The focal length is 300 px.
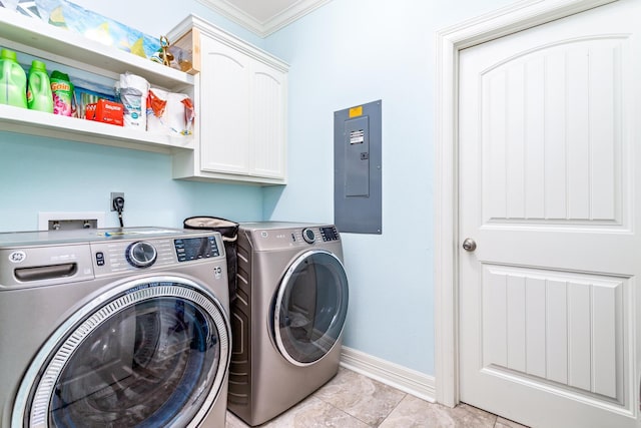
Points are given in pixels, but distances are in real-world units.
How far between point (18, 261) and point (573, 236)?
78.1 inches

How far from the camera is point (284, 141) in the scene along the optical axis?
228 cm

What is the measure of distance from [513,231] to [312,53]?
67.9 inches

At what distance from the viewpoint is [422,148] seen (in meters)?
1.66

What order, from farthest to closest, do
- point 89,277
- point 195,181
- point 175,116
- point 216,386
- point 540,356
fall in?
point 195,181
point 175,116
point 540,356
point 216,386
point 89,277

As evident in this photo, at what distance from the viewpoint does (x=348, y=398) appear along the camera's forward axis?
1624 millimetres

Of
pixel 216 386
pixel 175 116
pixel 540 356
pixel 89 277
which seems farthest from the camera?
pixel 175 116

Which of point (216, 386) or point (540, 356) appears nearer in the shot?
point (216, 386)

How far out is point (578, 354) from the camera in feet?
4.38

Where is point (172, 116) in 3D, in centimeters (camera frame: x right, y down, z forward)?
(-82, -54, 167)

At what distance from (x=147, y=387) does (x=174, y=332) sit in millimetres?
196

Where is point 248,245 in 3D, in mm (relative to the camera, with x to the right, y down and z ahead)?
(-332, 144, 1397)

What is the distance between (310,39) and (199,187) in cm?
132

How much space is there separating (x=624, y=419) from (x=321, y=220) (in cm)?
173

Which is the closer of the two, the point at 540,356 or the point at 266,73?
the point at 540,356

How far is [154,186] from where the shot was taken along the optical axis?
1.84m

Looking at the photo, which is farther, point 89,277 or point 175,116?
point 175,116

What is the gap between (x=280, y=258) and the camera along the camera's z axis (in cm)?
143

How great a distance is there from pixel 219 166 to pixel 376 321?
134cm

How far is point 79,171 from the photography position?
1554 millimetres

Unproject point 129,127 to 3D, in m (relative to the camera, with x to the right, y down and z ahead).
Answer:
(-0.96, -0.43, 1.52)

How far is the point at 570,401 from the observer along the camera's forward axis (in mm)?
1352

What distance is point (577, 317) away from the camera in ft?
4.39
